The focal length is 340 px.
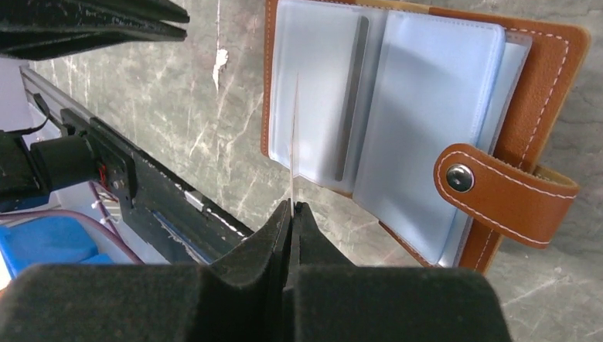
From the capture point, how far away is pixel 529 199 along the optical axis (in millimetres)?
90

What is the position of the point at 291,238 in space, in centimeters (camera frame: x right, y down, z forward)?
(-0.3, 2.0, 10.1)

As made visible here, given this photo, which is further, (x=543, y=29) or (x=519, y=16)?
(x=519, y=16)

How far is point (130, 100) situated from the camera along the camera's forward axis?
35.4 cm

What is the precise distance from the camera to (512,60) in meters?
0.09

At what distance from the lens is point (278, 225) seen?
110mm

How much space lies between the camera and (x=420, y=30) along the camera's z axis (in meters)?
0.12

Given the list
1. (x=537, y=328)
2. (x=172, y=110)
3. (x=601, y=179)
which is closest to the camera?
(x=601, y=179)

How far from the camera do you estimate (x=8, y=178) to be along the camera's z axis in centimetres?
35.1

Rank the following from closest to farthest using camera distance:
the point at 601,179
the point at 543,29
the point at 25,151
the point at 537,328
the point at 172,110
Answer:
the point at 543,29 → the point at 601,179 → the point at 537,328 → the point at 172,110 → the point at 25,151

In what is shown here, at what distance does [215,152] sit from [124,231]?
11.38 inches

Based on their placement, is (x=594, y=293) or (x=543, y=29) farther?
(x=594, y=293)

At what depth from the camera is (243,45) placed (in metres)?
0.22

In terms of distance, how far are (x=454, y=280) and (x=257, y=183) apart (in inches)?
8.90

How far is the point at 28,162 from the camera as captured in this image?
37.6 centimetres

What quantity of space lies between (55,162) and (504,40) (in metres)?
0.46

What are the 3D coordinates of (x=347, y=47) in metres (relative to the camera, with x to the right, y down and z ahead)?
(0.022, -0.059, 0.158)

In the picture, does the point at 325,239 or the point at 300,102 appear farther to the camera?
the point at 300,102

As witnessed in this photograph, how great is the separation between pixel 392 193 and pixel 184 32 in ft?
0.46

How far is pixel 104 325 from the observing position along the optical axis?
30 mm

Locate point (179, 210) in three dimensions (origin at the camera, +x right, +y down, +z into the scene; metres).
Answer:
(-0.126, 0.040, 0.350)

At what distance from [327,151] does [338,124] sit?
18 mm

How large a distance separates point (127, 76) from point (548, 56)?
1.173ft
